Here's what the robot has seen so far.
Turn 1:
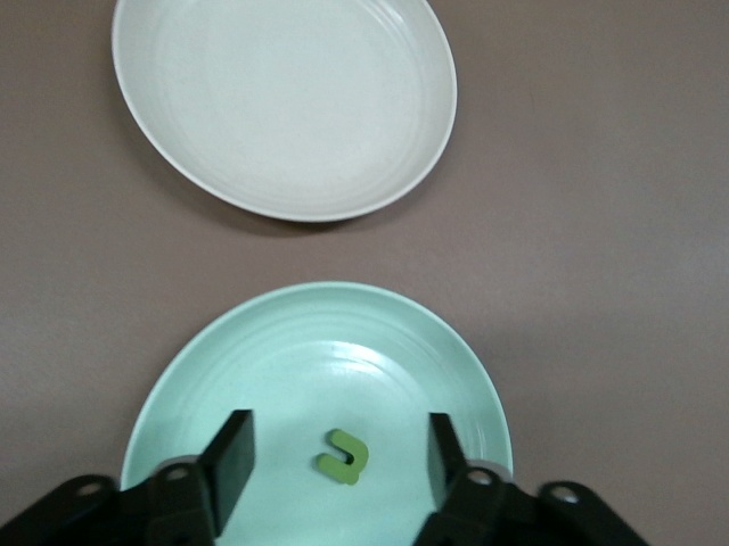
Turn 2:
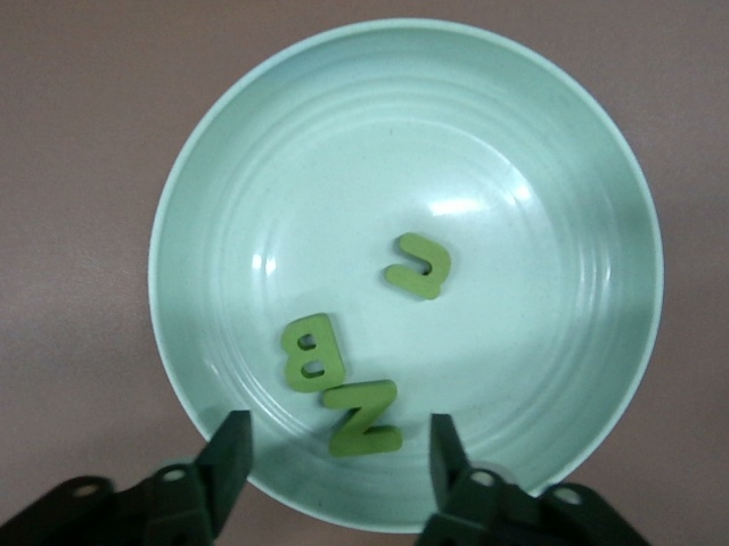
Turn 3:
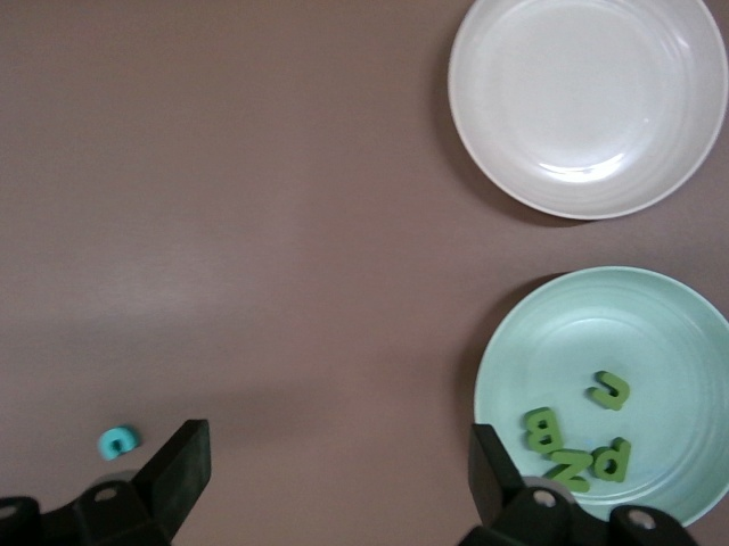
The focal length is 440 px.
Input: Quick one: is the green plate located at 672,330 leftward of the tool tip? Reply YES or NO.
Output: NO
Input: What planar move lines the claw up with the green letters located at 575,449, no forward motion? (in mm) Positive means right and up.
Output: 167, -82
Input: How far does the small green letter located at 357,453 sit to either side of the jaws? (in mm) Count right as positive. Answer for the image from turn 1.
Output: 4
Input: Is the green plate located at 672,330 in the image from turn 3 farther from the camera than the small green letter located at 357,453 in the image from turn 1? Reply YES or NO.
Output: YES
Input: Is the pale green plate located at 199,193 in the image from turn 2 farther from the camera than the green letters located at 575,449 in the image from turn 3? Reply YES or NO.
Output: NO
